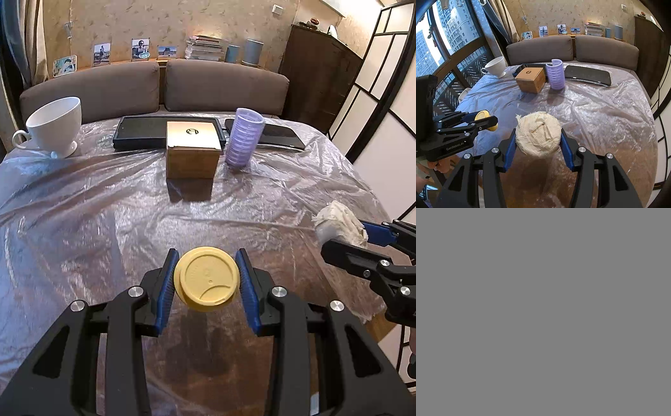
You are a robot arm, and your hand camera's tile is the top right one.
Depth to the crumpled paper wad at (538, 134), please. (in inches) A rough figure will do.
4
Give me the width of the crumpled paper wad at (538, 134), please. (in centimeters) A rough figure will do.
5
